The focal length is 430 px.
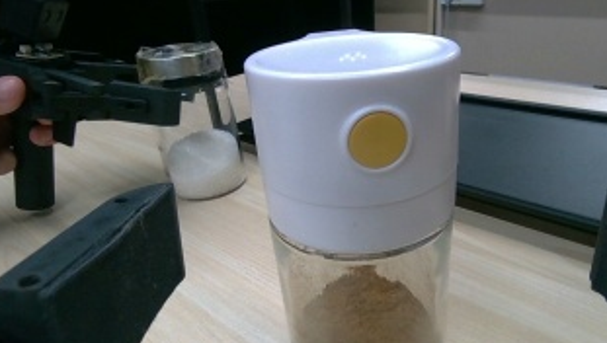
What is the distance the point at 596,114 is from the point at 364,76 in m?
0.394

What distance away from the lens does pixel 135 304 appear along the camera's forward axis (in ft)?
0.261

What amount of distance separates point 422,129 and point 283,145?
0.039m

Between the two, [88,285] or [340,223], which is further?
[340,223]

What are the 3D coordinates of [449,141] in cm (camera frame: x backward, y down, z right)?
(-12.4, -0.9, 4.4)

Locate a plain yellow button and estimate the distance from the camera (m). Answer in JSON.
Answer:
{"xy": [377, 139], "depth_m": 0.113}

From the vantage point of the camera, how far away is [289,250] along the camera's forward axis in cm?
14.3

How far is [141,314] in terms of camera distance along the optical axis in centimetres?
8.2

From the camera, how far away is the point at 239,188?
0.355m

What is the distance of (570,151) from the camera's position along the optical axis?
338 mm

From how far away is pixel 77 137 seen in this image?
50.0 centimetres

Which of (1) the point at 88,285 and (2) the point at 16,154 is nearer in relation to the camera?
(1) the point at 88,285

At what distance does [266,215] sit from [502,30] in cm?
158.2

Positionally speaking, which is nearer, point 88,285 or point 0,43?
point 88,285

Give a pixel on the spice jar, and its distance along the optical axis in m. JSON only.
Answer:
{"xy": [358, 227], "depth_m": 0.126}

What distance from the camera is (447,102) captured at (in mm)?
118

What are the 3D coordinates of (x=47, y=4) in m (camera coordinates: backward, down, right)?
(-0.323, -0.121, -0.183)

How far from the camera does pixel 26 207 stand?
1.129 feet

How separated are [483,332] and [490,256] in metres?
0.059
